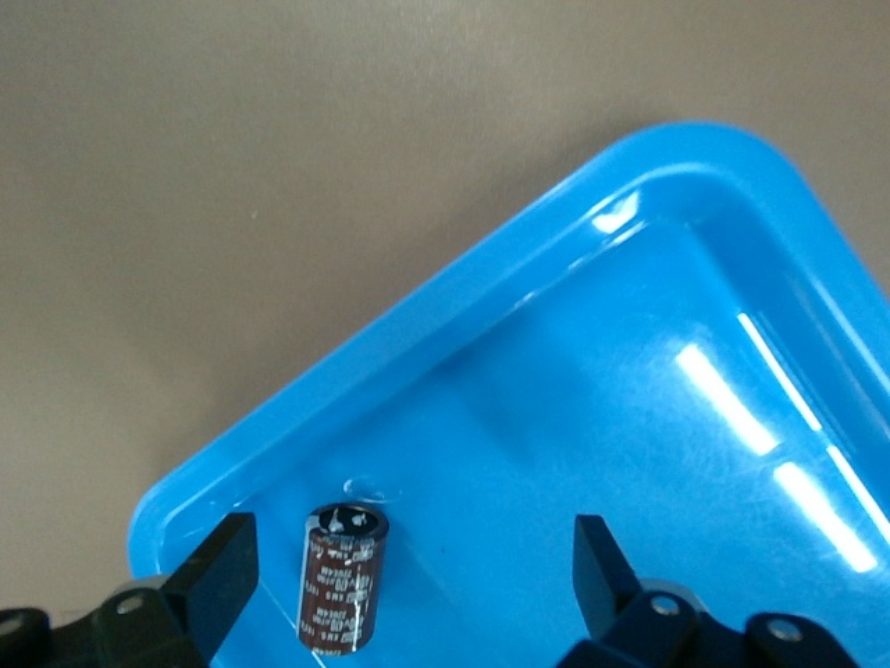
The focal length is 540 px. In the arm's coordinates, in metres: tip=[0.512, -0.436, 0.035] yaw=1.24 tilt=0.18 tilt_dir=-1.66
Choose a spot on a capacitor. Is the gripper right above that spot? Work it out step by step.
Capacitor: at (341, 578)
Where the gripper would land: (441, 490)
Gap right in the picture ≈ -0.030 m
Gap up in the picture ≈ -0.023 m
Picture right, in the arm's axes = (cos(yaw), sin(yaw)) = (cos(1.24), sin(1.24)) = (0.325, 0.946)
Picture up, in the arm's axes = (-sin(yaw), cos(yaw)) = (-0.946, 0.325)
Move = gap right * picture right + gap up * picture up = -0.030 * (0.325, 0.946) + (-0.023) * (-0.946, 0.325) = (0.012, -0.036) m
Target = tip + move = (0.512, -0.436) + (0.012, -0.036) = (0.524, -0.472) m
Length of the move = sqrt(0.012^2 + (-0.036)^2) = 0.038 m
Lined up (within 0.02 m)? 0.038 >= 0.02, so no
